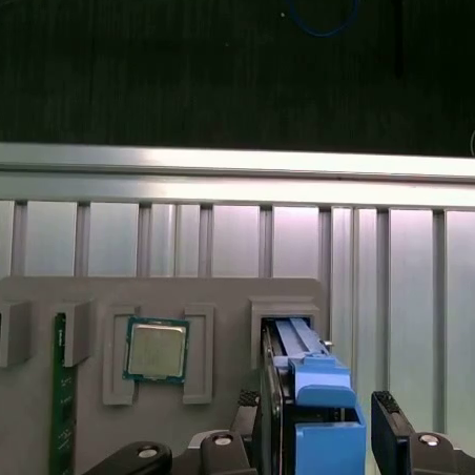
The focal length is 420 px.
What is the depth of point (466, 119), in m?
1.142
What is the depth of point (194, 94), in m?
1.093
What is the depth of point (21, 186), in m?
0.264
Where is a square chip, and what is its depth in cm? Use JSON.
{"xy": [156, 341], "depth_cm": 24.7}
